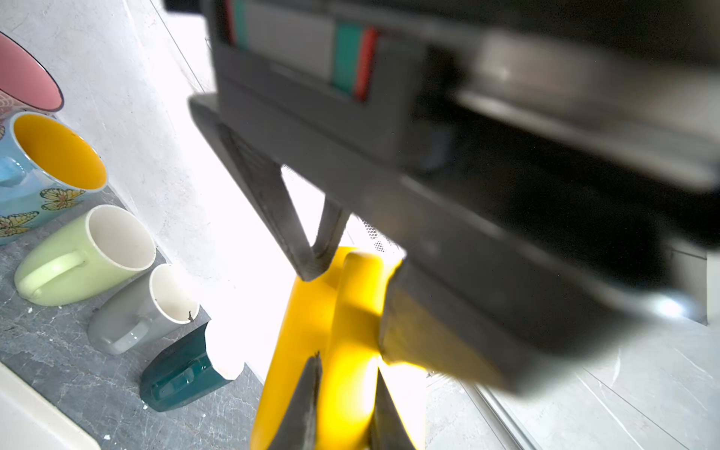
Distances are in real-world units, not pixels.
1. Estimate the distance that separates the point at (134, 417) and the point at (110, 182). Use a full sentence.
Measured point to point, the point at (134, 417) and the point at (110, 182) are 38.5 cm apart.
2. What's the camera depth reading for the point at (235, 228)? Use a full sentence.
In this image, the depth of the point at (235, 228) is roughly 54.4 cm.
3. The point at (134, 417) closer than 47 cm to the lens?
Yes
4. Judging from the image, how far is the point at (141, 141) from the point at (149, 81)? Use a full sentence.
The straight-line distance between the point at (141, 141) and the point at (149, 81) is 10.2 cm.
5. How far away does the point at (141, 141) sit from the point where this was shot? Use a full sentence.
Looking through the camera, the point at (141, 141) is about 47.6 cm away.
